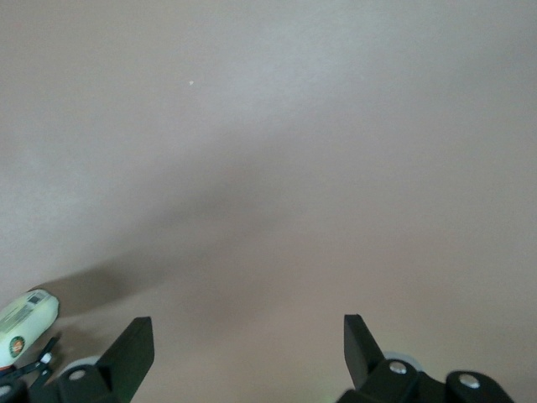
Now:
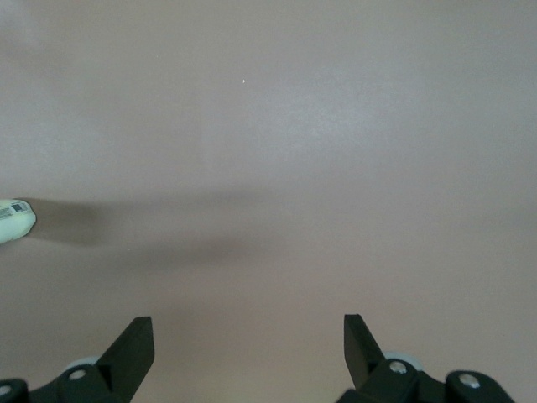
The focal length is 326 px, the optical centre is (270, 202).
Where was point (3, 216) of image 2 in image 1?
[25, 315]
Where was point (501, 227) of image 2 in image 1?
[517, 120]
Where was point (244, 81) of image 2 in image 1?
[191, 81]
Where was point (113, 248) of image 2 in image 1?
[141, 296]
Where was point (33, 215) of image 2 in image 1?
[53, 298]
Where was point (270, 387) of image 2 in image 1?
[342, 359]
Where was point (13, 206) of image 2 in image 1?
[30, 300]
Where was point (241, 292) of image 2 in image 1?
[279, 288]
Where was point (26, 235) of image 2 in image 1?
[57, 318]
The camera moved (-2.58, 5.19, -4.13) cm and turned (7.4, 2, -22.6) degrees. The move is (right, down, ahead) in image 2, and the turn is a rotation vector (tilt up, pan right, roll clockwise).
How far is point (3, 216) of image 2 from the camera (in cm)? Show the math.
Same point in image 1: (25, 315)
Lens distortion: small
Corrected for the turn = (25, 315) rotated by (-7.4, -2, 22.6) degrees = (-37, 253)
Parallax in x = -37 - 3 = -40 px
Pixels from centre = -37 - 270 = -307 px
Depth = (focal length * move right - pixels from centre * move ahead) / parallax = (326 * (-2.58) - (-307) * (-4.13)) / (-40) = (-841.08 - 1267.91) / (-40) = -2108.99 / (-40) = 52.7 cm
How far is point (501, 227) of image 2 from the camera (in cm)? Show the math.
Same point in image 1: (517, 120)
Lens distortion: small
Corrected for the turn = (517, 120) rotated by (-7.4, -2, 22.6) degrees = (503, 259)
Parallax in y = 259 - 227 = 32 px
Pixels from centre = 259 - 202 = 57 px
Depth = (focal length * move down - pixels from centre * move ahead) / parallax = (326 * 5.19 - 57 * (-4.13)) / 32 = (1691.94 - (-235.41)) / 32 = 1927.35 / 32 = 60.2 cm
